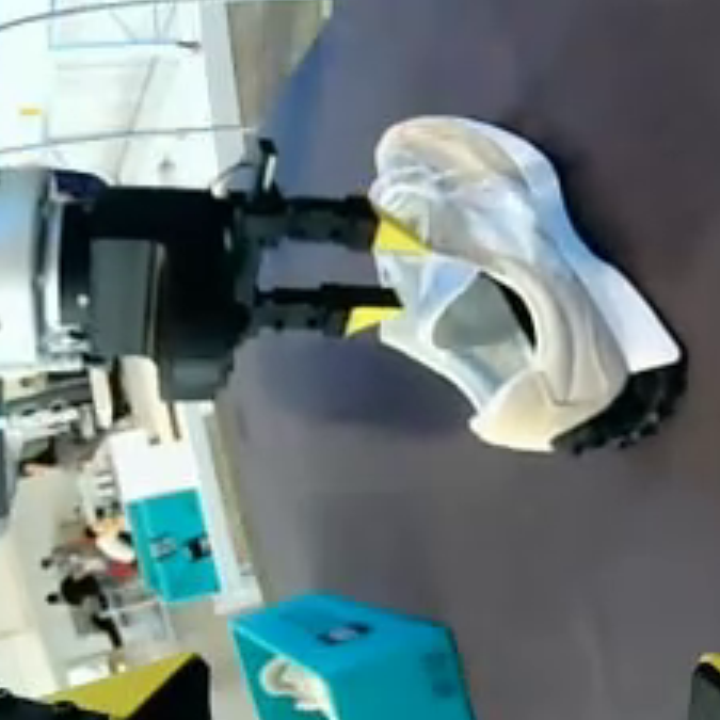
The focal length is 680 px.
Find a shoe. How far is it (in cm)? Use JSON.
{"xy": [536, 283], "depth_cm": 36.0}
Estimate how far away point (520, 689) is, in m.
0.57
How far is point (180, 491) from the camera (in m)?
1.68
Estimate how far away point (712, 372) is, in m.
0.36
